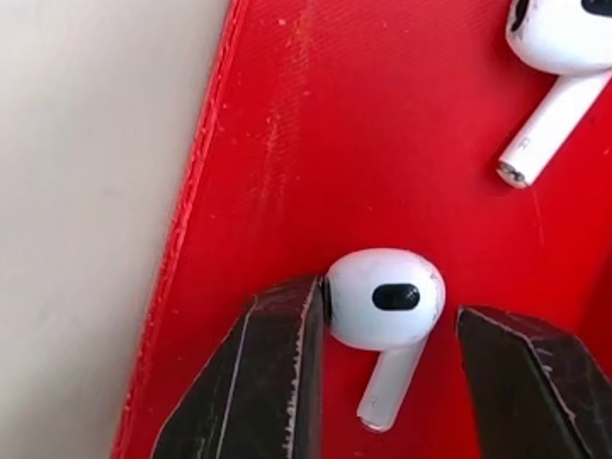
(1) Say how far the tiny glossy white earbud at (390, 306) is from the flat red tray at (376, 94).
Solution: ~3.1 centimeters.
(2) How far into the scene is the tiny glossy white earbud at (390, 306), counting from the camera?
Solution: ~9.0 centimeters.
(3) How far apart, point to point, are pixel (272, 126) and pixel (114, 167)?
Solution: ~2.3 centimeters.
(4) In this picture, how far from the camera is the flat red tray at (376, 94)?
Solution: ~9.8 centimeters.
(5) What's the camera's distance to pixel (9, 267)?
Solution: ~10.0 centimeters.
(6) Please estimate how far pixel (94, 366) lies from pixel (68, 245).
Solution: ~2.0 centimeters.
